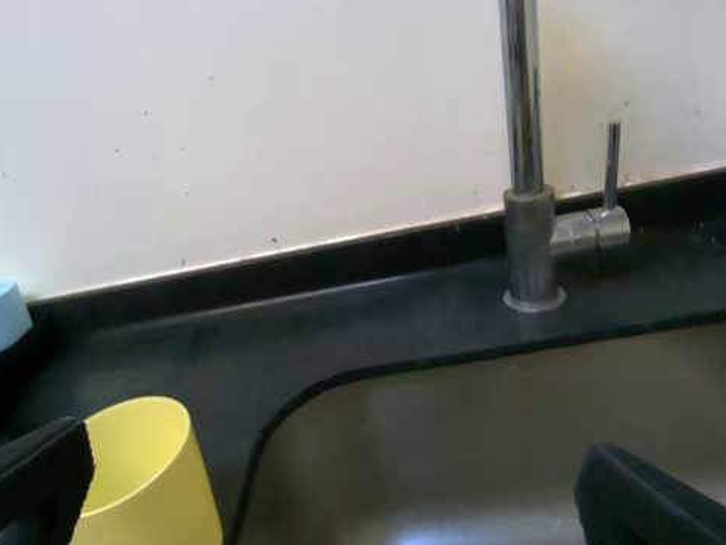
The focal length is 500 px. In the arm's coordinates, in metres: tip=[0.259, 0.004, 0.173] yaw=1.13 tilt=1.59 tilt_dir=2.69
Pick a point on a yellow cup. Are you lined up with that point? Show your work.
Yellow cup: at (149, 507)
Spot straight below the gripper: below the picture
Gap right in the picture ≈ -0.104 m
Gap up in the picture ≈ 0.073 m
Picture right, in the arm's axes = (cos(yaw), sin(yaw)) = (cos(1.13), sin(1.13)) = (0.427, 0.904)
Picture up, in the arm's axes = (-sin(yaw), cos(yaw)) = (-0.904, 0.427)
Move = gap right * picture right + gap up * picture up = -0.104 * (0.427, 0.904) + 0.073 * (-0.904, 0.427) = (-0.110, -0.063) m
Goal = tip + move = (0.259, 0.004) + (-0.110, -0.063) = (0.149, -0.059) m
Distance to move = sqrt((-0.110)^2 + (-0.063)^2) = 0.127 m
Lined up (within 0.02 m)? 0.127 >= 0.02, so no
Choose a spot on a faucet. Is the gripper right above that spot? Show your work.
Faucet: at (545, 237)
Spot straight below the gripper: below the picture
Gap right in the picture ≈ 0.132 m
Gap up in the picture ≈ 0.280 m
Picture right, in the arm's axes = (cos(yaw), sin(yaw)) = (cos(1.13), sin(1.13)) = (0.427, 0.904)
Picture up, in the arm's axes = (-sin(yaw), cos(yaw)) = (-0.904, 0.427)
Move = gap right * picture right + gap up * picture up = 0.132 * (0.427, 0.904) + 0.280 * (-0.904, 0.427) = (-0.197, 0.239) m
Goal = tip + move = (0.259, 0.004) + (-0.197, 0.239) = (0.062, 0.243) m
Distance to move = sqrt((-0.197)^2 + 0.239^2) = 0.310 m
Lined up (within 0.02 m)? 0.310 >= 0.02, so no
